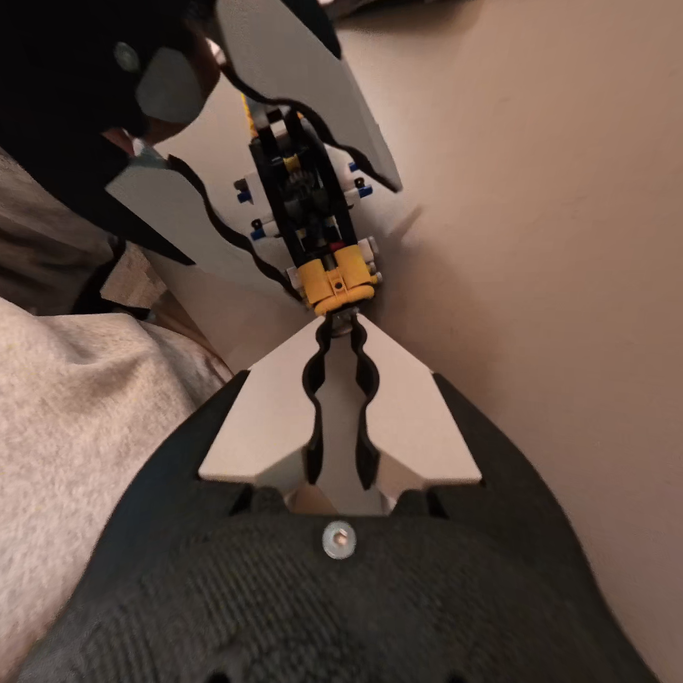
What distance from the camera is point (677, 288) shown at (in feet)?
0.43

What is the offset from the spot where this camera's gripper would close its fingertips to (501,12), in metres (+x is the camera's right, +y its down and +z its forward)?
(0.094, -0.179, 0.016)

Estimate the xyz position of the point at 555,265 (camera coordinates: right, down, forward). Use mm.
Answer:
(114, -40, 153)

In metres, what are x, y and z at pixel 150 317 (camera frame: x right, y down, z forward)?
(-0.235, -0.030, 0.354)

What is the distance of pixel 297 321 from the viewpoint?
0.752 feet

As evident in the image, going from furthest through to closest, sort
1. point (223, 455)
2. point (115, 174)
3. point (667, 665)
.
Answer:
1. point (667, 665)
2. point (115, 174)
3. point (223, 455)

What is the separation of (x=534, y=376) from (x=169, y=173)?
194mm

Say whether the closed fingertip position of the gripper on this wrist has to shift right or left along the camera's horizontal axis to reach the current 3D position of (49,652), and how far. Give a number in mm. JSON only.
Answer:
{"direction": "left", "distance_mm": 42}

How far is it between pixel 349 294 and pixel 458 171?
104 millimetres

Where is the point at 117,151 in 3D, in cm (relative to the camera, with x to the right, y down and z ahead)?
(-7.7, -6.5, 9.8)

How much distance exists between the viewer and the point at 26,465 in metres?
0.17

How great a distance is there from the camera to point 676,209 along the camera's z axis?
0.13 meters

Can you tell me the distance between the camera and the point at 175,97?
0.11 metres

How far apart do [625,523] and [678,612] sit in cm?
3.7

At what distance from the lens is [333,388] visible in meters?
0.21

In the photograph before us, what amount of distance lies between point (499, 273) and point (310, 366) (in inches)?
5.17

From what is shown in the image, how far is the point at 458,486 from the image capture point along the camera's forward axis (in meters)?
0.06

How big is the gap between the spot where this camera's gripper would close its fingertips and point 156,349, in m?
0.17

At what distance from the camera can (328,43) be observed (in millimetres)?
101

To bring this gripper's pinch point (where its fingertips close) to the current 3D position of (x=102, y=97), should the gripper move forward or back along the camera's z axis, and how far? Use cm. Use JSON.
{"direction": "back", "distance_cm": 6.6}

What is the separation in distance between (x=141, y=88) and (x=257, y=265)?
73 mm

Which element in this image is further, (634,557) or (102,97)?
(634,557)

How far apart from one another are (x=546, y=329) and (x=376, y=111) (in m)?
0.18

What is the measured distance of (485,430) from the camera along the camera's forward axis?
75 millimetres

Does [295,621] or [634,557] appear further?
[634,557]

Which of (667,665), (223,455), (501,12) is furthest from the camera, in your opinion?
(501,12)

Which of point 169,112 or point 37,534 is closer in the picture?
point 169,112
